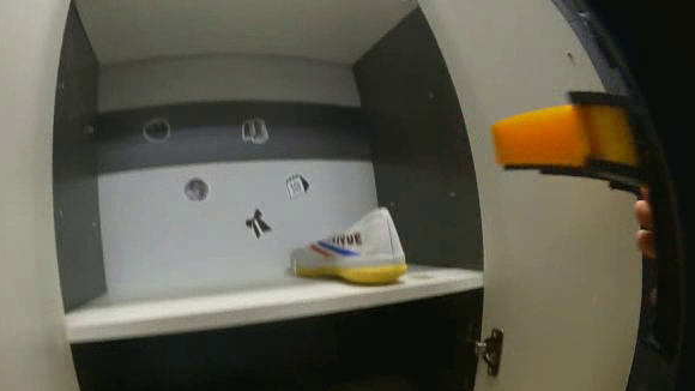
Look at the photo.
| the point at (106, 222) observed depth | 42.8 cm |
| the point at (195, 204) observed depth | 48.3 cm |
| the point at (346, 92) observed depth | 64.9 cm |
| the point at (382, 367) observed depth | 54.6 cm |
